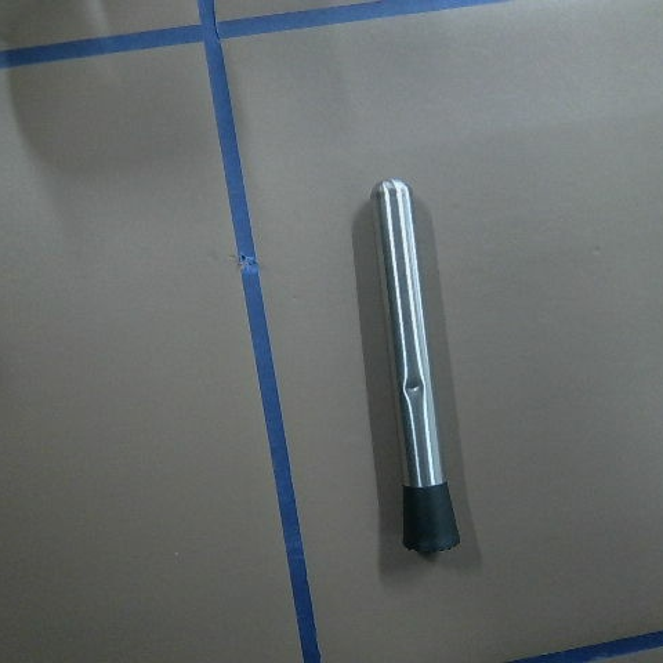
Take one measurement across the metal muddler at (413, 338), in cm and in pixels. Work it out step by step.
Actual size ≈ 20.6 cm
Edge pixels: (400, 181), (432, 552)
Size in pixels = √((432 − 400)² + (552 − 181)²) = 372 px
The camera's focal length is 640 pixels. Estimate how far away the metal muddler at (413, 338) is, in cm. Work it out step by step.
Depth = focal length × actual size / size in pixels = 640 × 20.6 / 372 = 35.4 cm
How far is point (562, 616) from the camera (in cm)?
38.3
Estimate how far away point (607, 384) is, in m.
0.385
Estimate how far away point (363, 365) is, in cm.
37.5
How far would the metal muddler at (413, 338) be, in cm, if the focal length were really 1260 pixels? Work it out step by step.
Depth = focal length × actual size / size in pixels = 1260 × 20.6 / 372 = 69.8 cm
